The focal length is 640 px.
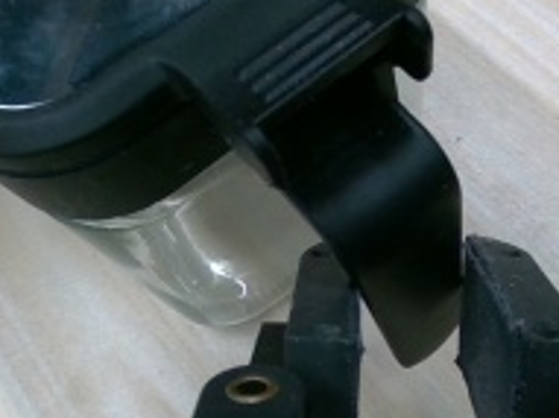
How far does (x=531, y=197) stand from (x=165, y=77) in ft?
0.349

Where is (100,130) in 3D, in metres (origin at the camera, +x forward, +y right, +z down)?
(0.074, -0.019, -0.009)

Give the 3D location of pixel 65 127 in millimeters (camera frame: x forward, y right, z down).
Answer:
(73, -23, -9)

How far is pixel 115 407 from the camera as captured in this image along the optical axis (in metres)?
0.149

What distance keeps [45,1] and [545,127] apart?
0.122 meters

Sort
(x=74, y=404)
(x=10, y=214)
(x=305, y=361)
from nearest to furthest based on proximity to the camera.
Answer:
(x=305, y=361) < (x=74, y=404) < (x=10, y=214)

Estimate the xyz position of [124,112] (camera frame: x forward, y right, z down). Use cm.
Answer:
(7.4, -1.7, -1.1)

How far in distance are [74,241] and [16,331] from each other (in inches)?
1.02

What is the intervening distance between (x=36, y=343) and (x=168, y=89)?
0.349 ft

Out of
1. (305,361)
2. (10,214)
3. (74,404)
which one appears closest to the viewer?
(305,361)

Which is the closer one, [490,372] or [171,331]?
[490,372]

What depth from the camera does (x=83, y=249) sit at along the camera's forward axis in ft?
0.550

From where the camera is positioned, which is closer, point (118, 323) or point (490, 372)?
point (490, 372)

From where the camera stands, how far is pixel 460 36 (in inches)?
6.81

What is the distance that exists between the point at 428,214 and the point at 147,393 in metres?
0.097

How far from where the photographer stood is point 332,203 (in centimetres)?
7.2

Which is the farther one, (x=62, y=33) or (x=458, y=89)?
(x=458, y=89)

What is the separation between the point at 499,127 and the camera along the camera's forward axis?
0.160m

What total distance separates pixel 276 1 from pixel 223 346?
96 mm

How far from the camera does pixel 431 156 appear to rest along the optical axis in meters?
0.073

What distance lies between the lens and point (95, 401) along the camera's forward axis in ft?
0.495

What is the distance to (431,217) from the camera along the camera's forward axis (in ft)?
0.251

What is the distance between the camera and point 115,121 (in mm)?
74
